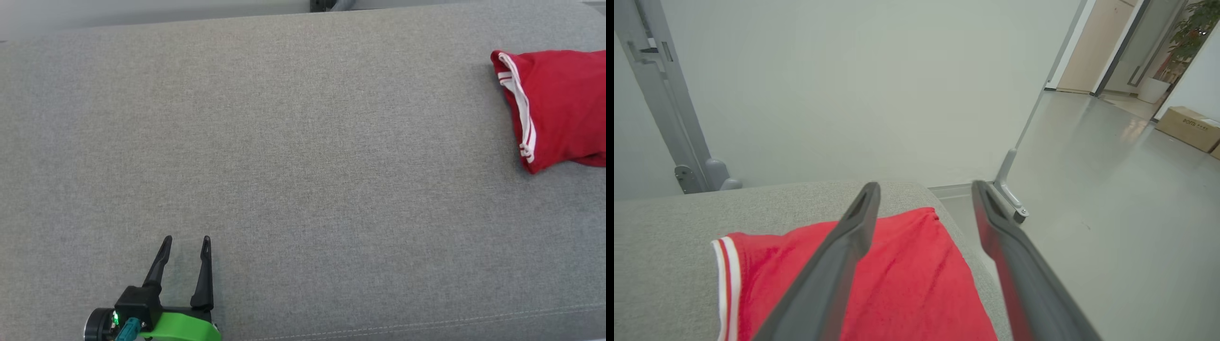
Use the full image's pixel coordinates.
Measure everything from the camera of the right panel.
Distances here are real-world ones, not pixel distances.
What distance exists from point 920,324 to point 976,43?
2.256 ft

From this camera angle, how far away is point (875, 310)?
0.647ft

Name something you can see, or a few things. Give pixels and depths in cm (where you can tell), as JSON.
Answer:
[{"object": "grey metal post", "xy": [661, 95], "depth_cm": 46.2}, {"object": "garment", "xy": [907, 279], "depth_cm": 22.6}, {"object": "cardboard box", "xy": [1187, 128]}]

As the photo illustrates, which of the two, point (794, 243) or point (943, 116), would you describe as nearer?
point (794, 243)

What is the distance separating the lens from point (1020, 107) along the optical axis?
0.848 metres

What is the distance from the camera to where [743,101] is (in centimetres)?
53.3

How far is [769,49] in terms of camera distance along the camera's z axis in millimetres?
494

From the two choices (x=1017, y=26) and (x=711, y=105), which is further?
(x=1017, y=26)

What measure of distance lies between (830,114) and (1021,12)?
570mm

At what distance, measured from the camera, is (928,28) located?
589 mm

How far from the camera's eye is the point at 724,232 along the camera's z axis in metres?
0.270

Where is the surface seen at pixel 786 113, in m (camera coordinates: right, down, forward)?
(-0.321, -0.141, 0.582)

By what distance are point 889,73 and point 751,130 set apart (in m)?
0.375

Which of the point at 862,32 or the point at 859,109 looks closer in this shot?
the point at 862,32

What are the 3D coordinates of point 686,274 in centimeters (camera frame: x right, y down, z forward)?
(-22.6, 10.4, 22.2)

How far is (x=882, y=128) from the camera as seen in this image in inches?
27.73

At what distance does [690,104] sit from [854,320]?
603 mm

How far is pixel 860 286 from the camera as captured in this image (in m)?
0.207
